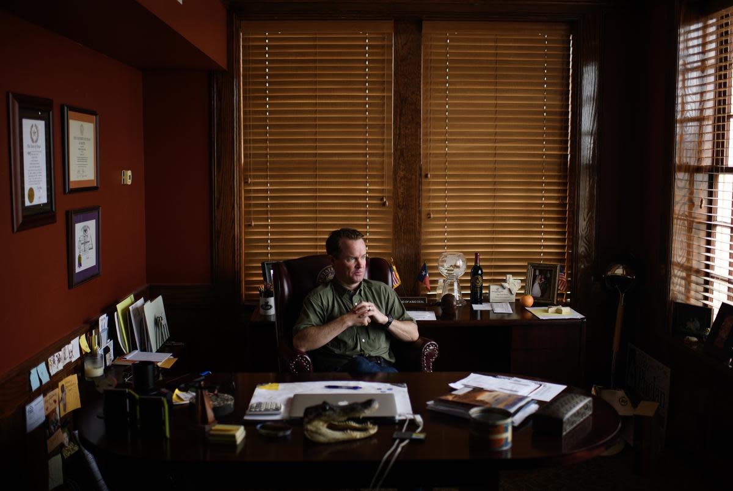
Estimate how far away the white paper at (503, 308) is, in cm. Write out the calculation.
Edges: (491, 308), (512, 308)
True size: about 11.9 cm
Size in pixels = 512 - 491 = 21 px
Focal length: about 720 px
Distance = focal length * true size / size in pixels = 720 * 11.9 / 21 = 408.0 cm
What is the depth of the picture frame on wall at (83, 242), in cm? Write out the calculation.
Edges: (83, 208), (85, 282)
True size: about 34.9 cm
Size in pixels = sqrt((85 - 83)^2 + (282 - 208)^2) = 74 px
Distance = focal length * true size / size in pixels = 720 * 34.9 / 74 = 339.6 cm
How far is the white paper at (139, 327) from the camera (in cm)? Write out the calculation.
Edges: (137, 299), (140, 350)
True size: about 27.7 cm
Size in pixels = sqrt((140 - 137)^2 + (350 - 299)^2) = 51 px
Distance = focal length * true size / size in pixels = 720 * 27.7 / 51 = 391.1 cm
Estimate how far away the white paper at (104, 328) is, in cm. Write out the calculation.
Edges: (103, 314), (103, 346)
True size: about 16.1 cm
Size in pixels = 346 - 314 = 32 px
Distance = focal length * true size / size in pixels = 720 * 16.1 / 32 = 362.3 cm
